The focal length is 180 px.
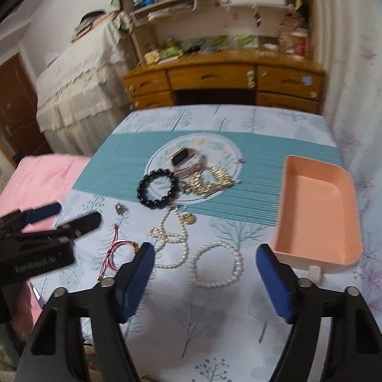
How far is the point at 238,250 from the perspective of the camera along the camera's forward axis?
0.242 m

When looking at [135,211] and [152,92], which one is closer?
[135,211]

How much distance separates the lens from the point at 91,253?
0.962 ft

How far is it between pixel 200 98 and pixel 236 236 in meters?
0.948

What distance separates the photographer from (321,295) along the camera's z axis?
57 millimetres

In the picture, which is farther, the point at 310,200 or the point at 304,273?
the point at 310,200

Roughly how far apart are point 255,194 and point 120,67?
1363 millimetres

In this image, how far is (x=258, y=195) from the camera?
291 millimetres

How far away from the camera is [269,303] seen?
0.184 meters

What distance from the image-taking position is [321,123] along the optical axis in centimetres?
38.1

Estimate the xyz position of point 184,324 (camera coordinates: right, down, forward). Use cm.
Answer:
(-1.2, 17.8, 19.3)

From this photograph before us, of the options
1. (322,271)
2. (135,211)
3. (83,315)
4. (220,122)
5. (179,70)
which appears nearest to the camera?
(83,315)

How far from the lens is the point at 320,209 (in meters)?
0.242

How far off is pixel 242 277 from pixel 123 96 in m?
1.376

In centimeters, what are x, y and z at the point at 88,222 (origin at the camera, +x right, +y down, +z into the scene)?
(-9.8, 2.9, 15.0)

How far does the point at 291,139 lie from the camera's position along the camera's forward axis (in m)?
0.360

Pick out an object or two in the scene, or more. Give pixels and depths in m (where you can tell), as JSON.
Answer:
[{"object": "tree-print cloth", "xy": [197, 323], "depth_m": 0.190}, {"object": "red cord bracelet", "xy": [117, 253]}, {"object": "empty pink tray", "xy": [317, 211], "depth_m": 0.241}, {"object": "watch", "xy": [188, 160], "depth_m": 0.382}, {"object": "black bead bracelet", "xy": [157, 190]}, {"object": "pearl necklace", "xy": [214, 264]}]

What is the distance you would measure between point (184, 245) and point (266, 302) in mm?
147
